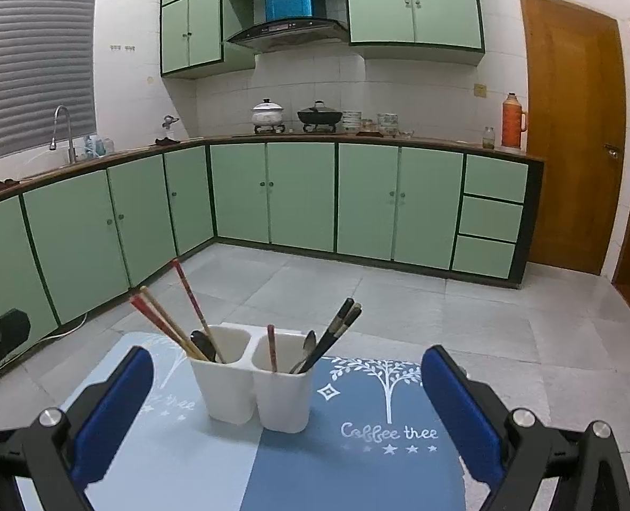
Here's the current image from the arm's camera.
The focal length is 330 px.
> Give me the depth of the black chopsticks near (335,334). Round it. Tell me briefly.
In this image, the depth of the black chopsticks near (335,334) is roughly 12 in.
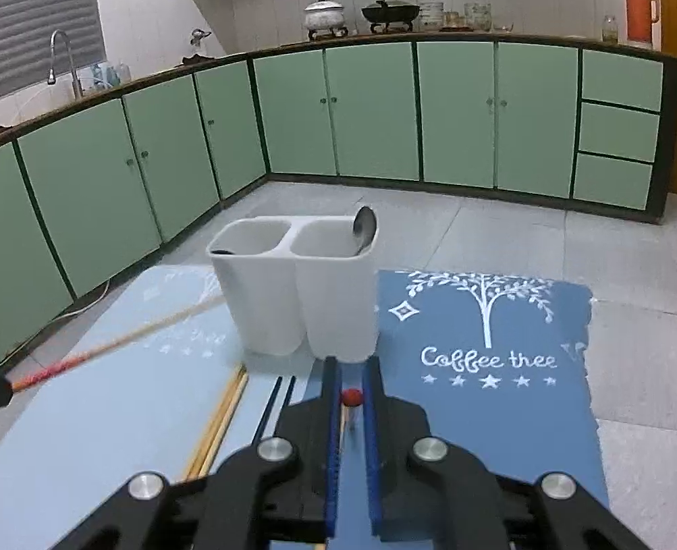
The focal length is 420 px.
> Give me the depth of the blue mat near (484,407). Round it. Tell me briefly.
In this image, the depth of the blue mat near (484,407) is roughly 13 in.
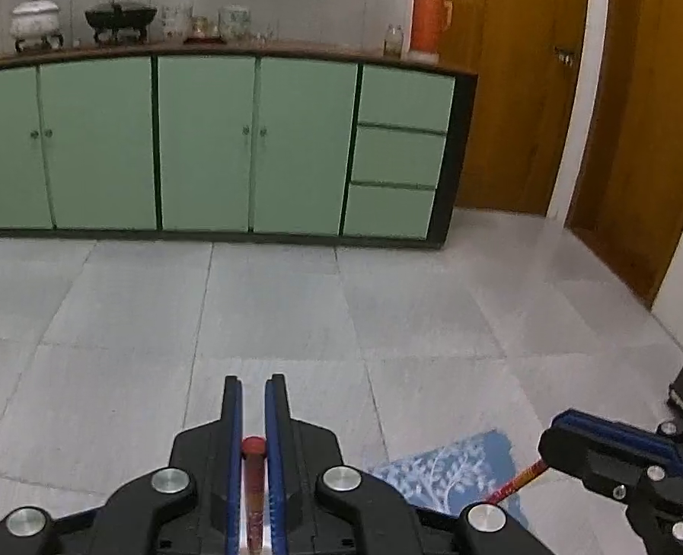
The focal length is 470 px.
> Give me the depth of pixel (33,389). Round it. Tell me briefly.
In this image, the depth of pixel (33,389) is roughly 41 in.
